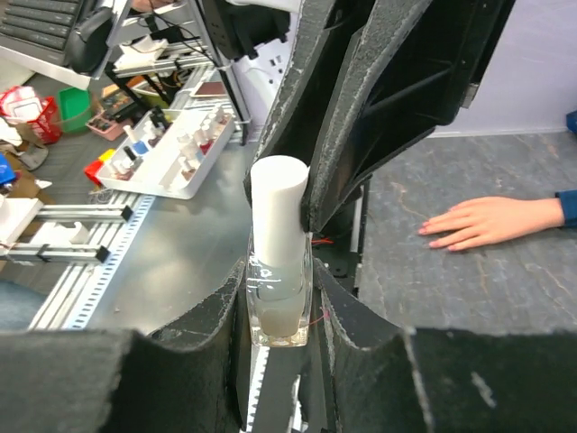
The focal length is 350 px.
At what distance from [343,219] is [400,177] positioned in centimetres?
17.0

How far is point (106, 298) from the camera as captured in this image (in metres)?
0.658

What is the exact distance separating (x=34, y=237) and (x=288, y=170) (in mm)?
932

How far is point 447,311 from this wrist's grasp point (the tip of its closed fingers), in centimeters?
43.9

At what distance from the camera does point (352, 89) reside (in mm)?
96

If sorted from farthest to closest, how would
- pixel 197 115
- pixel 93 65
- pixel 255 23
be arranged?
pixel 197 115 > pixel 93 65 > pixel 255 23

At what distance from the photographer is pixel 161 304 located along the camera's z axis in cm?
62.1

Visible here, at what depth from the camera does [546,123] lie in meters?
0.684

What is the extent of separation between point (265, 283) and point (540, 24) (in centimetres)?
74.0

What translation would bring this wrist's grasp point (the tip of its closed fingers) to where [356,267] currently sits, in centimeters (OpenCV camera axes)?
(11.7, 6.2, 43.3)

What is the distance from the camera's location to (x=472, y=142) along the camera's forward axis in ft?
2.277

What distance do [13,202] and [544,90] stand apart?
4.003ft

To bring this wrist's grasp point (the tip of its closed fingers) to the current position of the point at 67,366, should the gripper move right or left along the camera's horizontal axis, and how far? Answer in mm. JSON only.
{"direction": "left", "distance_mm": 19}

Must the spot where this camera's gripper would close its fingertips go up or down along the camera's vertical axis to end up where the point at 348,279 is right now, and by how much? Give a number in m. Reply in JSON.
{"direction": "down", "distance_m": 0.079}

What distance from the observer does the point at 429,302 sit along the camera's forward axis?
0.517 metres

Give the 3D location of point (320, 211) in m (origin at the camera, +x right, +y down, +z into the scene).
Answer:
(0.010, -0.002, 0.104)

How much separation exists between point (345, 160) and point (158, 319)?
583 millimetres

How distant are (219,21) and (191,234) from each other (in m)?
0.417

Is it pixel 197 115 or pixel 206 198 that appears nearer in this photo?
pixel 206 198

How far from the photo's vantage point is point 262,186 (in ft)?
0.296

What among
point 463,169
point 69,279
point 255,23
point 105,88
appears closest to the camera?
point 255,23

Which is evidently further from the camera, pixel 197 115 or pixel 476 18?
pixel 197 115

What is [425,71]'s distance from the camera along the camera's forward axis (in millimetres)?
127

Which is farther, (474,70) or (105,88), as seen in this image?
(105,88)

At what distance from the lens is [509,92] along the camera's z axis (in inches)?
27.14

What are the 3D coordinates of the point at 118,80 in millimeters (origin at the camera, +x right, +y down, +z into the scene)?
(-745, -604, 1546)

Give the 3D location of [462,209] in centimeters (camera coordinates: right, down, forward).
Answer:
(28.6, -1.2, 57.0)
